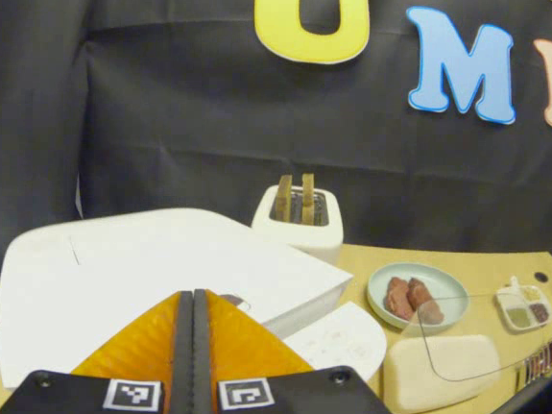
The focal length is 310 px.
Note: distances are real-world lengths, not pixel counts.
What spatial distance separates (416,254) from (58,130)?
106.1 cm

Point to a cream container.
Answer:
(436,374)

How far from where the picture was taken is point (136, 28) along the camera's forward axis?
2.168 ft

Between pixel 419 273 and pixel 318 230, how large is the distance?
0.33 metres

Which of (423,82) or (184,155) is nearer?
(423,82)

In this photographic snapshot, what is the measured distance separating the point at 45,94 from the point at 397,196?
3.273 feet

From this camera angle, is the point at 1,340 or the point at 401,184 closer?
the point at 1,340

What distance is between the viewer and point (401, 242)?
0.78 m

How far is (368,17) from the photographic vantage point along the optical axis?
1.960ft

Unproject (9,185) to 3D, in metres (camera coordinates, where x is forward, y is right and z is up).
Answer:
(0.577, -0.685, 0.035)

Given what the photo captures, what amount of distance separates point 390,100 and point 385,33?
7.48 inches

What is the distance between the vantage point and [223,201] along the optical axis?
2.673 ft

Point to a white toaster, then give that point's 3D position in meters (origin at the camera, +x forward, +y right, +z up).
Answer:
(294, 229), at (0.442, 0.027, -0.036)

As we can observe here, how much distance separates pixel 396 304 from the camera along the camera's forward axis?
19.42 inches

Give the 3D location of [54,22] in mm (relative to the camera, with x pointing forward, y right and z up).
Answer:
(540, -593, 586)

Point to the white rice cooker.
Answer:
(109,271)

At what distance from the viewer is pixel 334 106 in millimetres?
693

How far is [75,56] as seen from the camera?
0.66 meters

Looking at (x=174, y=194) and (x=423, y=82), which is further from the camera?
(x=174, y=194)

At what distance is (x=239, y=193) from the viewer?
2.628ft
